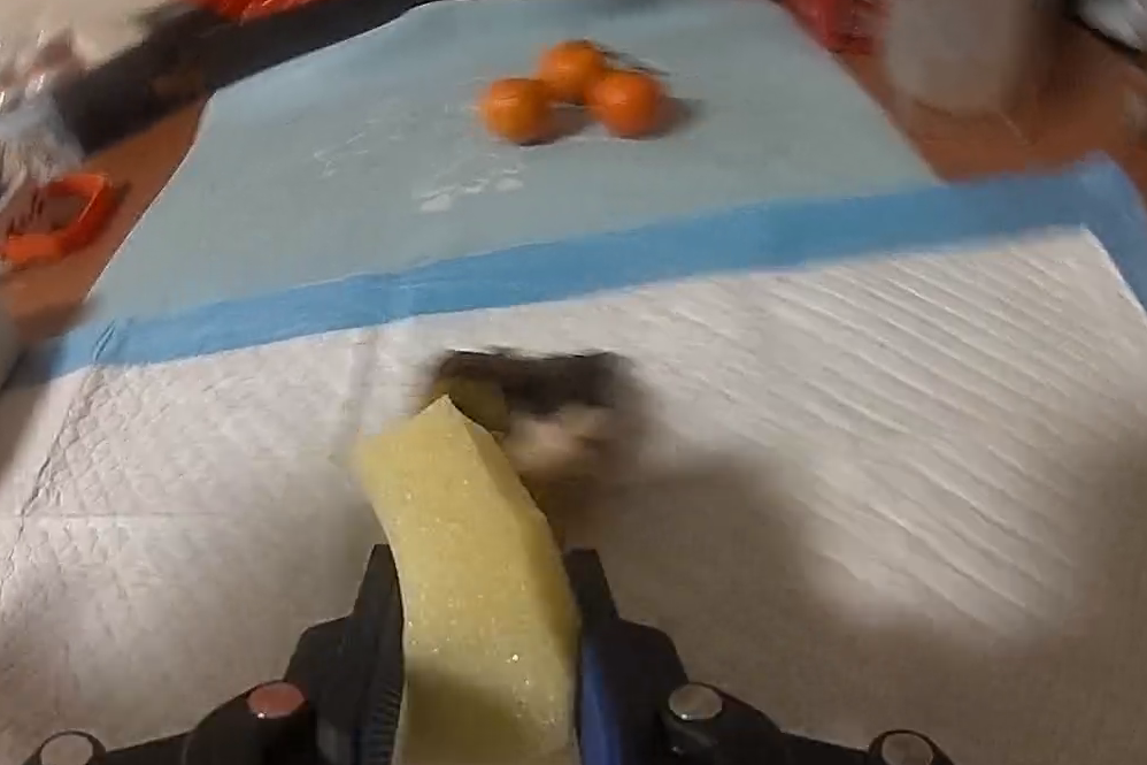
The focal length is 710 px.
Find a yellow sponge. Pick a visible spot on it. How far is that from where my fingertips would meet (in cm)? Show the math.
Where the fingertips would meet: at (492, 578), depth ~ 12.9 cm
Yellow sponge: at (489, 604), depth ~ 10.0 cm
Forward = object depth - fingertip depth = 10.0 - 12.9 = -2.9 cm
Right of the fingertips ~ -0.1 cm
Down from the fingertips ~ -0.4 cm
Straight-line distance = sqrt(forward**2 + right**2 + down**2) = sqrt((-2.9)**2 + (-0.1)**2 + (-0.4)**2) = 2.9 cm
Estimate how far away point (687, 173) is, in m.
0.271
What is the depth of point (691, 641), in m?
0.143
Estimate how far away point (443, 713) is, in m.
0.094
